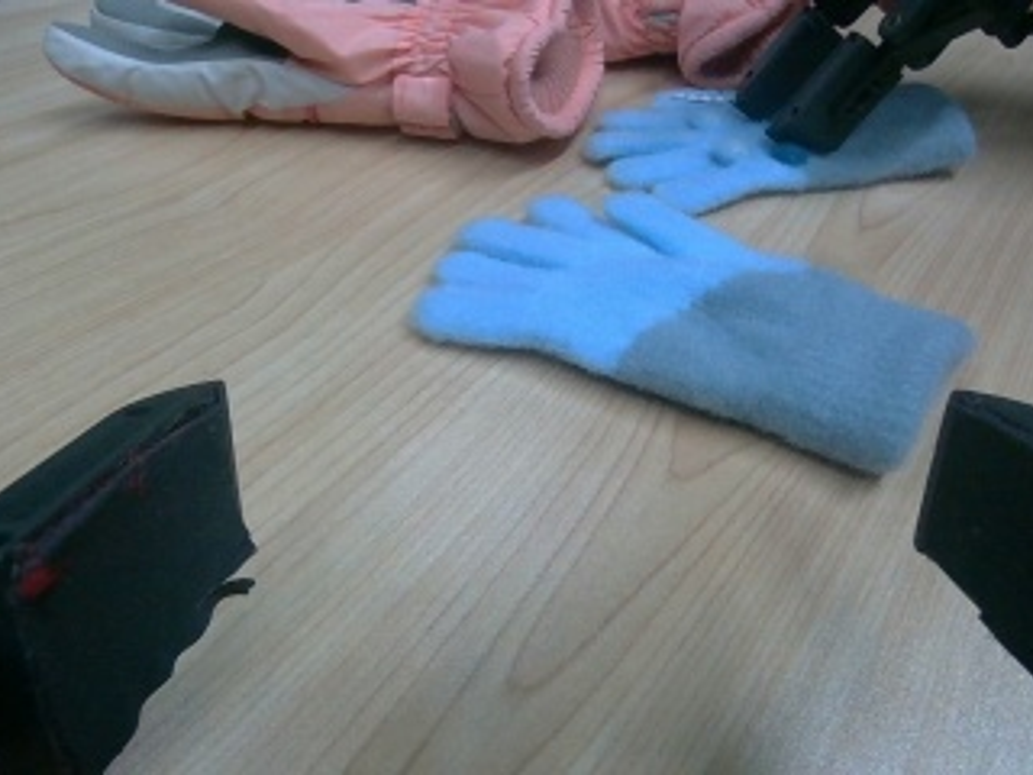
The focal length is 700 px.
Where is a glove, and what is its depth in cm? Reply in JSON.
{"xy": [724, 327], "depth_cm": 17.1}
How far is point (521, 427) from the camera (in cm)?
16.6
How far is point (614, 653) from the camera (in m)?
0.13
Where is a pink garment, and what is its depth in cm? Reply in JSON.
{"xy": [482, 69], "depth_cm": 23.1}
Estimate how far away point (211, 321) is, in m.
0.19
